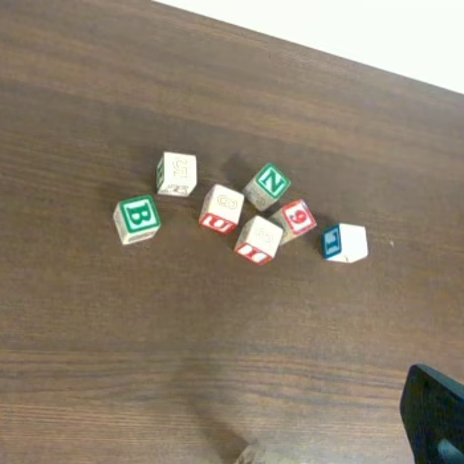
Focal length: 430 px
- Judging by the image, how wide do you think the pale block at pixel (176, 165) is (cm)? Answer in JSON.
- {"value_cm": 3.6}
- Range to the pale block at pixel (176, 165) (cm)? Answer in JSON.
- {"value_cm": 39.0}
